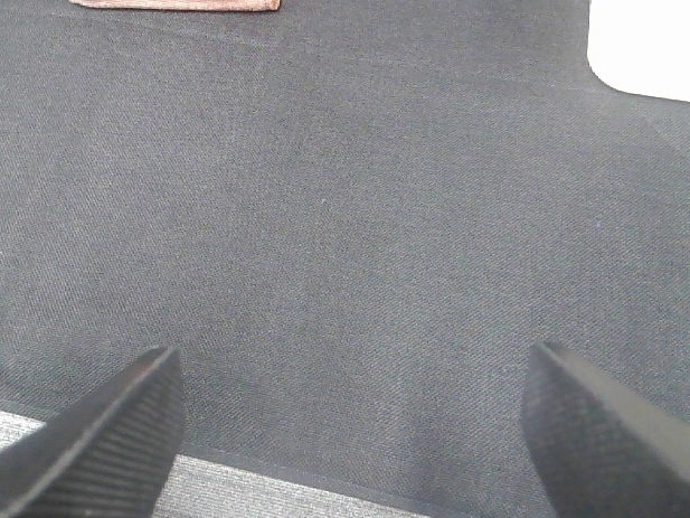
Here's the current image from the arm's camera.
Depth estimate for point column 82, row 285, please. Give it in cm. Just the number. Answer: 35
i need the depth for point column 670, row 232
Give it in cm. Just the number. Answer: 35
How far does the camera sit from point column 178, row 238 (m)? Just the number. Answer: 0.36
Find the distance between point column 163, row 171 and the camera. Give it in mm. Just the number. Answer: 381
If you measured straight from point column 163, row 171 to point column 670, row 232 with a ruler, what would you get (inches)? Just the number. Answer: 13
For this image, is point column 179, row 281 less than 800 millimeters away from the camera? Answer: yes
